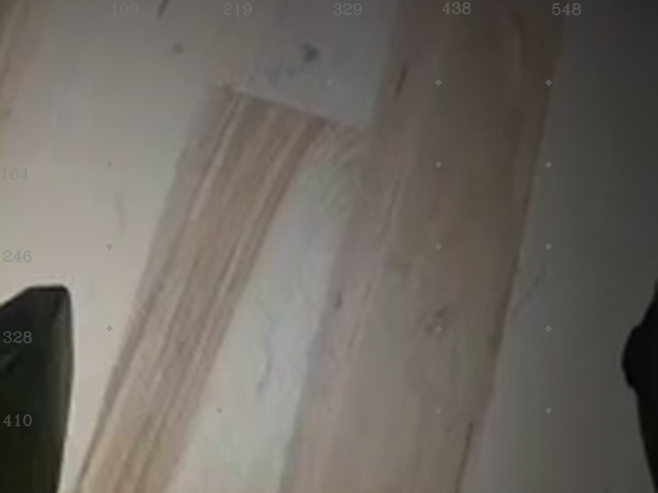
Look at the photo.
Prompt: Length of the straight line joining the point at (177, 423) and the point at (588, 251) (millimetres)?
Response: 109 millimeters.

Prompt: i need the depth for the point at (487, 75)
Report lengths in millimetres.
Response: 284 millimeters.

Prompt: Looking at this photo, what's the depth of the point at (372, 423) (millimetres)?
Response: 261 millimeters.

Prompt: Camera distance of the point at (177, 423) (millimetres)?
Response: 254 millimeters.

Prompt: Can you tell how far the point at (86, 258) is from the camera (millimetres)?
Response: 260 millimeters.

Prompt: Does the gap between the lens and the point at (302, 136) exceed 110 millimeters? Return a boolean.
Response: True

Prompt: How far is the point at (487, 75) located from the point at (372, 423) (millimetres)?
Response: 94 millimeters.

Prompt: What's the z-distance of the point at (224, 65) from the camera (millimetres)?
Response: 275 millimeters.

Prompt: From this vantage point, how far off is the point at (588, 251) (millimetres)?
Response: 277 millimeters.

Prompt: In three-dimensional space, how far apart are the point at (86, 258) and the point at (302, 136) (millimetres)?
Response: 61 millimeters.

